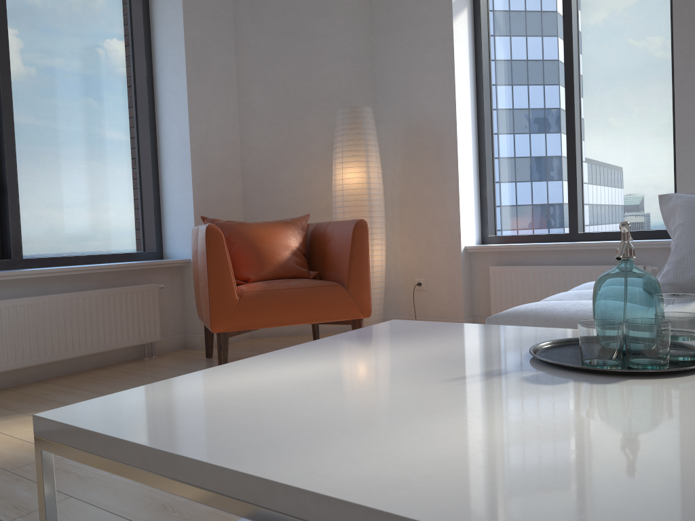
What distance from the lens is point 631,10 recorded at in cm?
381

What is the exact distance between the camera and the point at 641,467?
0.64 meters

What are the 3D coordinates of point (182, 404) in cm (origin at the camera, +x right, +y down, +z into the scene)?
(-27, 23, 97)

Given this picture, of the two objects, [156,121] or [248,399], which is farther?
[156,121]

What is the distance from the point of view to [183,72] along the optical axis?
3.92 meters

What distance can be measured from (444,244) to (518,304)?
64cm

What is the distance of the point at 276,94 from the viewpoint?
4314mm

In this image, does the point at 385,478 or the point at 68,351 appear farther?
the point at 68,351

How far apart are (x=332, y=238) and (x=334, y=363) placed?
2.23 metres

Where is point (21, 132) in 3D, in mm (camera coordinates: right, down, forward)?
(-1901, -746, 3508)

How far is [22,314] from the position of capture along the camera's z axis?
3.09m

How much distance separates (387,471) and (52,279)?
3.15 metres

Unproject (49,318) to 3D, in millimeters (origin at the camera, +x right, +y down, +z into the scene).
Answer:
(-1585, 308, 3198)

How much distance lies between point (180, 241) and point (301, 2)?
1914 mm

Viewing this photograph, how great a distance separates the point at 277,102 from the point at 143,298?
5.52 ft

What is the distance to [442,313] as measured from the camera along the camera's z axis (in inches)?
165

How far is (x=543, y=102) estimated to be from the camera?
4170 mm

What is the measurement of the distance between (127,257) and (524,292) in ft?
8.49

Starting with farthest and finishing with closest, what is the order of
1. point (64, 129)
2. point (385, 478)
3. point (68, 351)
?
1. point (64, 129)
2. point (68, 351)
3. point (385, 478)

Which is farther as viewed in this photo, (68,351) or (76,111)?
(76,111)

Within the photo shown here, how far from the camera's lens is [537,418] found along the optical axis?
0.82 m

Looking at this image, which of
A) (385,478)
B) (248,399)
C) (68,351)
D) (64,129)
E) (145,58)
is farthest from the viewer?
(145,58)

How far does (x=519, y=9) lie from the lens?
423 centimetres
